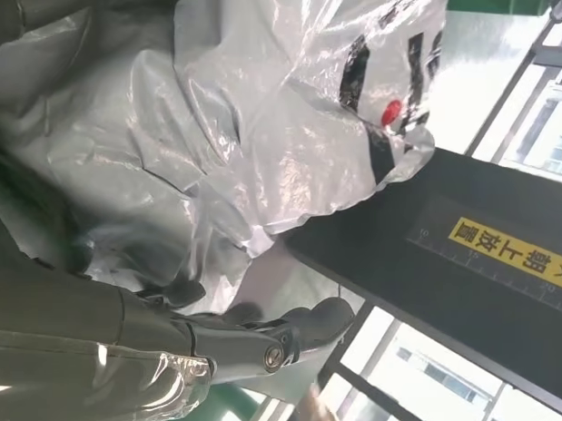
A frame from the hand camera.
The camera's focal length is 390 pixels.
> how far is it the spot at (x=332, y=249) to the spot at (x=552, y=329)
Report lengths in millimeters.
I get 156 mm.
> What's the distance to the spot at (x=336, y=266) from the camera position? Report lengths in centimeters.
Roughly 33.3 cm.
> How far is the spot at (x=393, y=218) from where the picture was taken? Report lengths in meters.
It's 0.332 m away.
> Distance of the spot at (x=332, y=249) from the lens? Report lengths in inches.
That's 13.4 in.
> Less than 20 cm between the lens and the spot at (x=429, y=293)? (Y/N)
N
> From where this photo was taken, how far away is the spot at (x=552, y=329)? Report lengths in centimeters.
It's roughly 26.1 cm from the lens.
